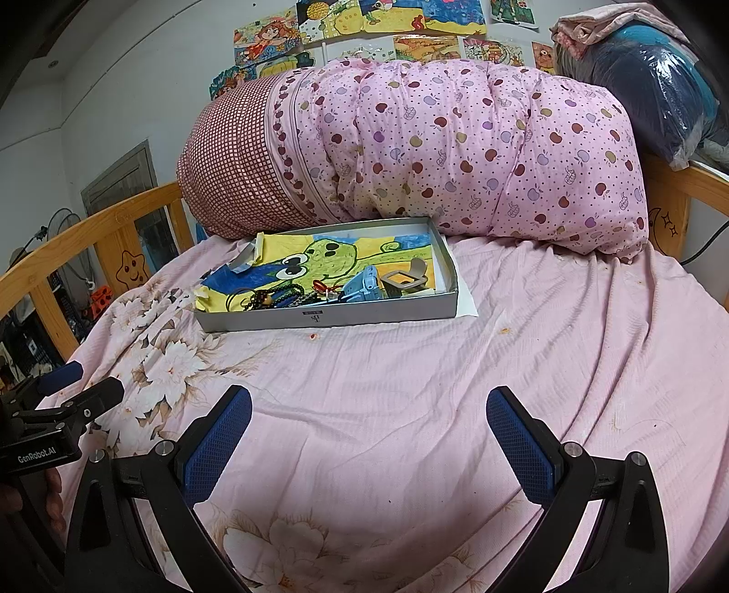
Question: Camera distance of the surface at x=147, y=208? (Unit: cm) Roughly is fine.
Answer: 48

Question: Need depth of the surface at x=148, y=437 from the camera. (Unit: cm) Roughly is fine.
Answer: 19

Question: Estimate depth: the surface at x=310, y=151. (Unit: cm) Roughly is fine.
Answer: 43

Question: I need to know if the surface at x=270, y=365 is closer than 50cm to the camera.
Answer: yes

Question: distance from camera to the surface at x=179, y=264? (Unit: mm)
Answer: 519

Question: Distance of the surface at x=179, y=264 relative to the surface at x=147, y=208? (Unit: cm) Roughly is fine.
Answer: 17

